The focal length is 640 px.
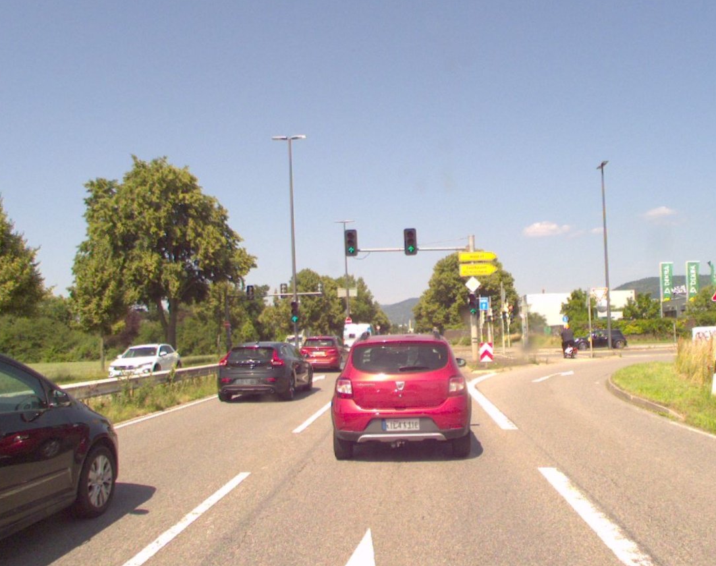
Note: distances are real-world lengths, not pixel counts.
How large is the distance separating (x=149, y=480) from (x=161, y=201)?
4725 cm

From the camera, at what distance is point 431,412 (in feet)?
23.7

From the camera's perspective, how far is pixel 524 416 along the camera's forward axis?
11.2 meters

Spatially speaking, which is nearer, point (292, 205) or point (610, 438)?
point (610, 438)

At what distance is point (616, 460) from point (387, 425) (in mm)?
2713

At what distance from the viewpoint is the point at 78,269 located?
50990 mm

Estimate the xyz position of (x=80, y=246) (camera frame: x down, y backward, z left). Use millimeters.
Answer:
(-2736, -53974, 22416)

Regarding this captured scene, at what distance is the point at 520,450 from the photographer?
7926 millimetres

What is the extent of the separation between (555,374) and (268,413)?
1279 cm

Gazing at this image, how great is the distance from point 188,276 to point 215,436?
5239 cm

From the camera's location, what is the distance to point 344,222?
6073 centimetres

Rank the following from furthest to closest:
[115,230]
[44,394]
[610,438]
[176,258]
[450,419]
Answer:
[176,258] > [115,230] > [610,438] > [450,419] > [44,394]

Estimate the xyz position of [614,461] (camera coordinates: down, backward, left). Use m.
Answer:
(2.04, -7.07, -2.98)

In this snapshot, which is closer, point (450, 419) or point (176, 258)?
point (450, 419)

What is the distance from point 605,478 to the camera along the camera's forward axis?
6324 millimetres

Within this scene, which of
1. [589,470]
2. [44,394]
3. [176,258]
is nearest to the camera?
[44,394]

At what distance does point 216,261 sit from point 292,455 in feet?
155

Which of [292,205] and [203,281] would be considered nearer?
[292,205]

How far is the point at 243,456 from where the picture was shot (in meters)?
8.09

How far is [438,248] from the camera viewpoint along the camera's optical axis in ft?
112

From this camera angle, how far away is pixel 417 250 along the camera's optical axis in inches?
1344

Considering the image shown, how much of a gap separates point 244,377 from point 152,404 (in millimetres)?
2029

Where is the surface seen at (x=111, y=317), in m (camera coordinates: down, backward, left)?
(2.46, -44.88, 16.67)
